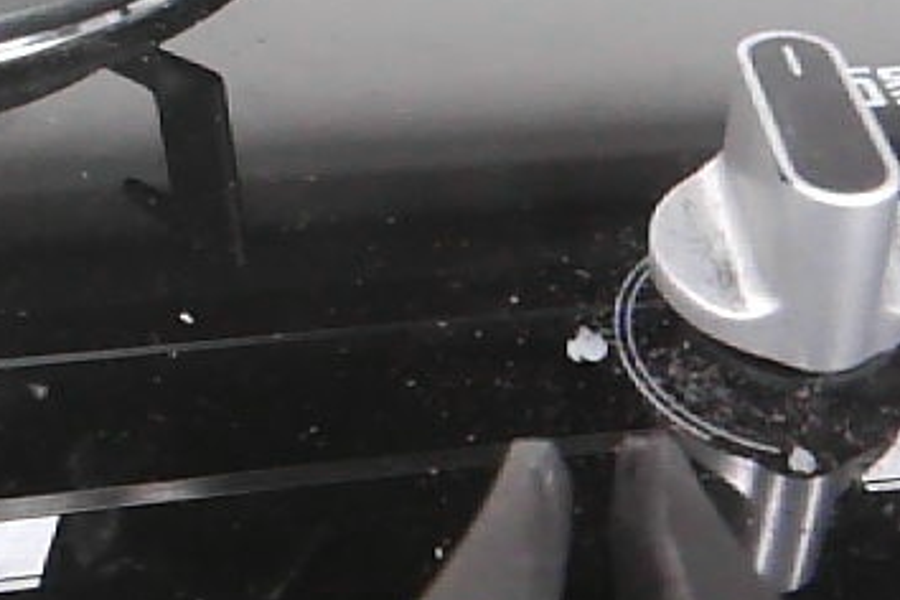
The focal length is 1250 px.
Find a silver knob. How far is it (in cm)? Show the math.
Location: (789, 250)
Opposite edges: (747, 350), (869, 110)
Size in the image = sqrt((869 - 747)^2 + (350 - 110)^2) = 269 px
Actual size: about 3.6 cm
Depth = focal length * actual size / size in the image = 1250 * 3.6 / 269 = 16.7 cm
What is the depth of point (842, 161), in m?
0.160
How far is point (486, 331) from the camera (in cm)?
19.3
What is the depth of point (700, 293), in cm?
17.2
